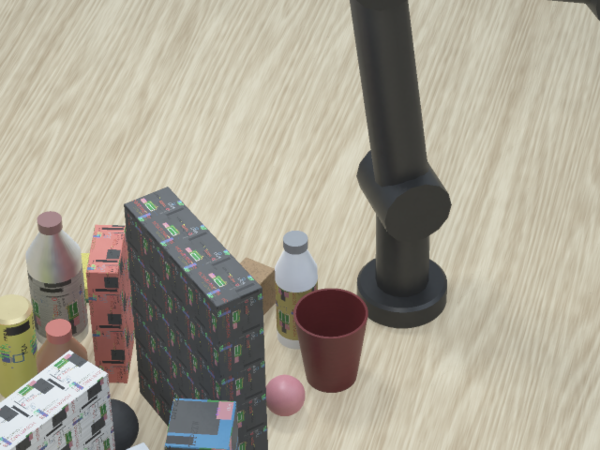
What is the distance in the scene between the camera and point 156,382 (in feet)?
9.03

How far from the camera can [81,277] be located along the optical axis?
9.300 ft

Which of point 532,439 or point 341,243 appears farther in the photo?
point 341,243

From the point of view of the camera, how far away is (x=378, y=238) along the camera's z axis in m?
2.85

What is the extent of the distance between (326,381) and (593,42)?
821 mm

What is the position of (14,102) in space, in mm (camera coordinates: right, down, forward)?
(-404, -173, 3268)

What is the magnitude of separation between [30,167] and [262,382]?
0.69 meters

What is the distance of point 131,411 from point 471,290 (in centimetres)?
49.6

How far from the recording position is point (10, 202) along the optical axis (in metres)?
3.10

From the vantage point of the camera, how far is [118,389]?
2.82m

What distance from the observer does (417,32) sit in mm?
3381

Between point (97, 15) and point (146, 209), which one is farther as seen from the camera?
point (97, 15)

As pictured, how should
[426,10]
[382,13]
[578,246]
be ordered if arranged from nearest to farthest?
[382,13] < [578,246] < [426,10]

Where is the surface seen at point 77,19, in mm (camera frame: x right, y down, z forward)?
(-330, -305, 3421)

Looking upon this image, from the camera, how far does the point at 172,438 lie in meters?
2.48

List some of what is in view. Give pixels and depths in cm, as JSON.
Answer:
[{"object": "ball", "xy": [285, 395], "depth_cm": 275.0}, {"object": "can", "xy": [16, 343], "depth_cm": 274.4}]

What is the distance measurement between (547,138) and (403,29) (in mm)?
612

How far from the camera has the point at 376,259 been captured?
2.89m
